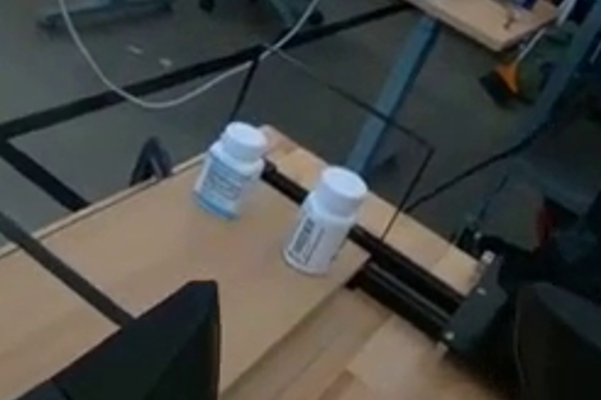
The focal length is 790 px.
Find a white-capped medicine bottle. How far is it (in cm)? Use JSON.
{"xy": [328, 215], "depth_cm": 70.6}
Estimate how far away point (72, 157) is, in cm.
232.4
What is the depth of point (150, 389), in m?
0.07
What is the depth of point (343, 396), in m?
0.69
